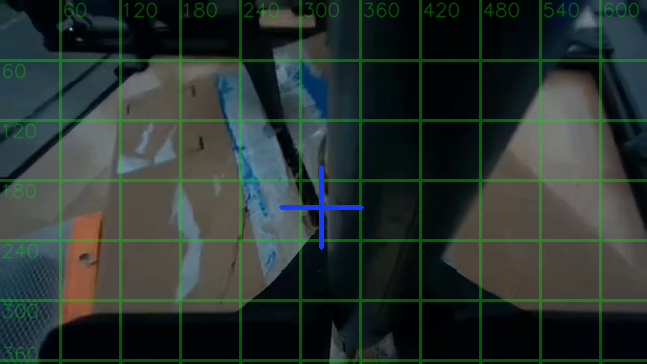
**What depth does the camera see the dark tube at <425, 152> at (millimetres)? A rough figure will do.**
About 43 mm

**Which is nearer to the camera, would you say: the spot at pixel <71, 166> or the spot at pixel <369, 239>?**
The spot at pixel <369, 239>

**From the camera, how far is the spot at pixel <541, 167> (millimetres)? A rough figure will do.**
About 348 mm

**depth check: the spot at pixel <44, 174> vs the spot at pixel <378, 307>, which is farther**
The spot at pixel <44, 174>

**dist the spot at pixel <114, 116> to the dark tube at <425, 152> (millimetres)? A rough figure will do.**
About 592 mm

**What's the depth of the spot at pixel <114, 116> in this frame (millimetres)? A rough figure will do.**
About 512 mm

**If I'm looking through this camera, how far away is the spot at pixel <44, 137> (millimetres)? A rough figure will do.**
About 497 mm

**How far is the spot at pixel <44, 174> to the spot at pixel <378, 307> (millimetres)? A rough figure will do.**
About 547 mm

